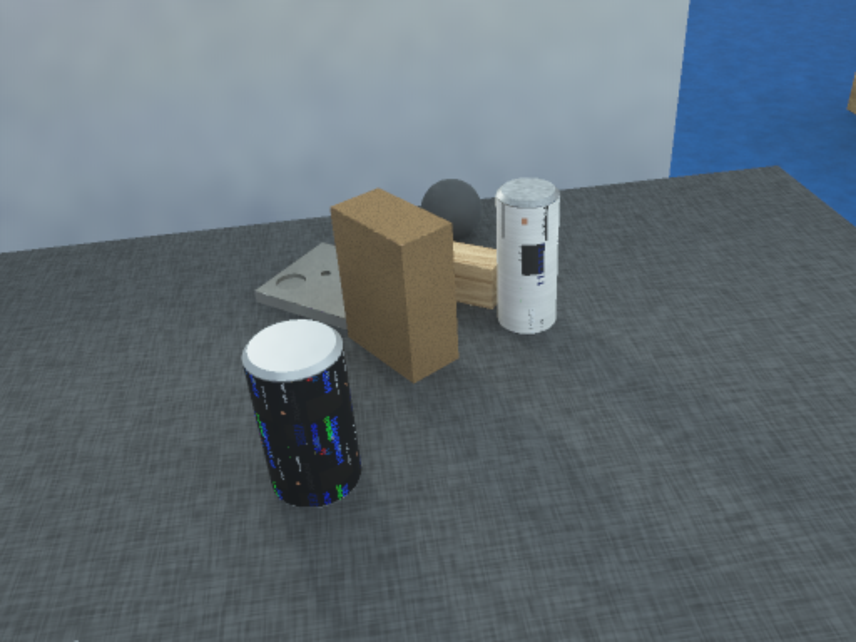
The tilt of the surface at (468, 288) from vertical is 0°.
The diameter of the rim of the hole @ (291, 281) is 31 mm.
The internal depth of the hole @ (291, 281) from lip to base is 5 mm.
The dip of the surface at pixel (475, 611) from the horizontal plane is 0°.
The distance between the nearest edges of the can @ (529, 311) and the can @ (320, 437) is 198 mm.
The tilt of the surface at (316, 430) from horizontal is 90°.
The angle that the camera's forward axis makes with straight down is 56°.
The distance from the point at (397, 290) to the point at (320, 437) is 153 mm.
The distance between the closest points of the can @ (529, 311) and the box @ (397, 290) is 57 mm.
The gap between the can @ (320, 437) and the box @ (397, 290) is 93 mm.
